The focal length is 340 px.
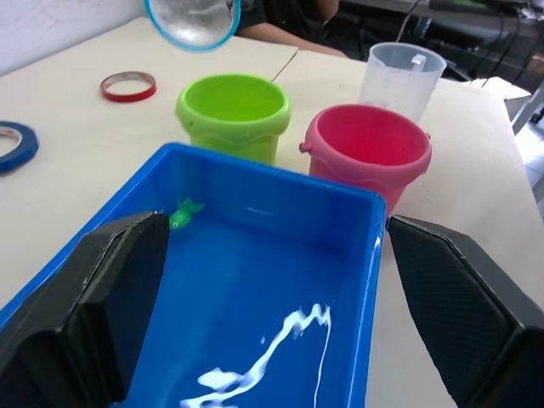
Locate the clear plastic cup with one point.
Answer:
[399, 80]

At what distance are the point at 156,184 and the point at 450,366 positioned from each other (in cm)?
26.0

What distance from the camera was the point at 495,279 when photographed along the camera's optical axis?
0.206 ft

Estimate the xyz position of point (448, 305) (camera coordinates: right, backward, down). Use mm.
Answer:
(38, -70, 22)

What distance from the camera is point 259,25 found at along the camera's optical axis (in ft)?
2.911

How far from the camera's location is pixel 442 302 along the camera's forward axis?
0.235ft

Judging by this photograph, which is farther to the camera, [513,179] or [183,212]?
[513,179]

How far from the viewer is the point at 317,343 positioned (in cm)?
23.8

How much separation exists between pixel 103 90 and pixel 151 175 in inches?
13.69

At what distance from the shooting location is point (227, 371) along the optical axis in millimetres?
221

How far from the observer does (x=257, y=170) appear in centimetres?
27.9

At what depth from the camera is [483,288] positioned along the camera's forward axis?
62mm

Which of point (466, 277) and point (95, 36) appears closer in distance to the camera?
point (466, 277)

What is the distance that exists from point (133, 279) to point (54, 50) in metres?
0.759

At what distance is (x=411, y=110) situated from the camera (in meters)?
0.455

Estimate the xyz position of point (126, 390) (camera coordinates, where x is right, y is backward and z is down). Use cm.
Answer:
(-2.8, -6.7, 3.8)

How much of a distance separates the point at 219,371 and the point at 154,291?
0.539 feet

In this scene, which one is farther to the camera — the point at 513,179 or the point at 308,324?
the point at 513,179
